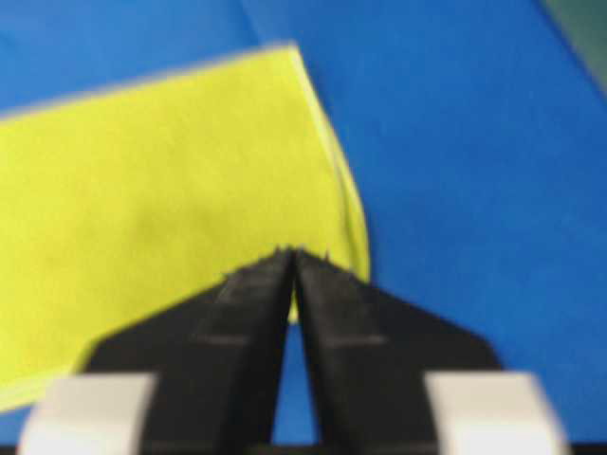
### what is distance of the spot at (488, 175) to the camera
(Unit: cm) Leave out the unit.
33.5

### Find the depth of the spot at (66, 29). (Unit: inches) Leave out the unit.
15.6

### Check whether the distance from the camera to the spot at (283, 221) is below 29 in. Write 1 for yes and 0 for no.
1

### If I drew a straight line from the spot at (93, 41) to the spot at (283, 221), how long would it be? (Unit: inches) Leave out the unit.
7.2

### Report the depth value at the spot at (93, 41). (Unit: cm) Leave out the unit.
39.2

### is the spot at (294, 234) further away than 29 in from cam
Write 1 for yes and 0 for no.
0

